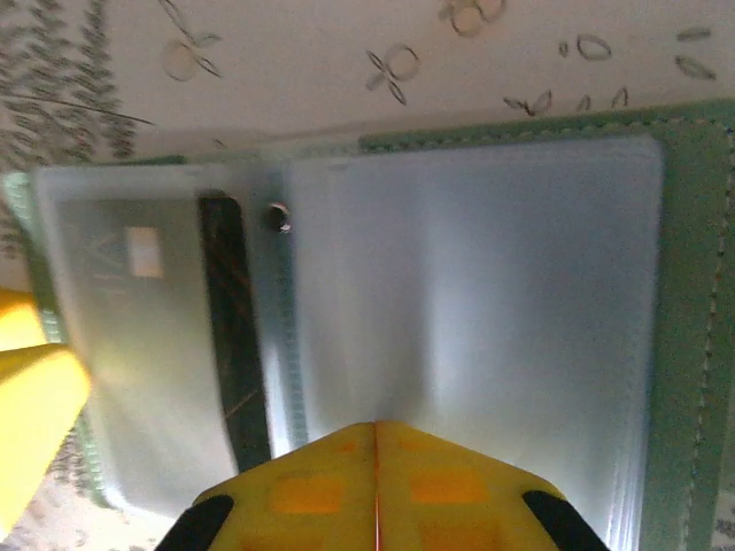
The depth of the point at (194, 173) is 93 millimetres.
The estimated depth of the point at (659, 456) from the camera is 77 millimetres.
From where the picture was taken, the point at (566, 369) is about 79 millimetres away.
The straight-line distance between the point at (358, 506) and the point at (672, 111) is 72 millimetres.
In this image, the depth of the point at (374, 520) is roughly 60 millimetres.
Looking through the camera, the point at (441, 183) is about 79 millimetres away.
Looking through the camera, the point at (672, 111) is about 65 millimetres away.
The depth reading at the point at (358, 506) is 61 millimetres.
